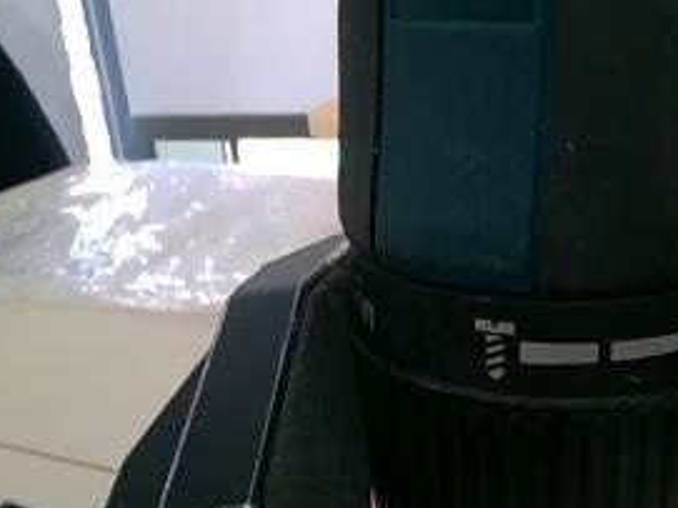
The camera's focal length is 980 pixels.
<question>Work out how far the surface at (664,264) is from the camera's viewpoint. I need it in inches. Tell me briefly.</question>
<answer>The distance between the lens and the surface at (664,264) is 2.9 in.</answer>
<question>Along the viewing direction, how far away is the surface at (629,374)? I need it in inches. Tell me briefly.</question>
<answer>Measured from the camera, the surface at (629,374) is 3.0 in away.</answer>
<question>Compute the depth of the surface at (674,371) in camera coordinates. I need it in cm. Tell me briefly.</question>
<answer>The estimated depth of the surface at (674,371) from the camera is 7.7 cm.</answer>
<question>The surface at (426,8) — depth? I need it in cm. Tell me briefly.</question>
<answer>The estimated depth of the surface at (426,8) from the camera is 7.2 cm.</answer>
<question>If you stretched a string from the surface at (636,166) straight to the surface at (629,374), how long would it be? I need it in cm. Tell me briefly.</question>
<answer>Taking depth into account, the surface at (636,166) and the surface at (629,374) are 1.7 cm apart.</answer>
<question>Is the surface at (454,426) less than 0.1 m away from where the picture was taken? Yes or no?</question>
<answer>Yes.</answer>
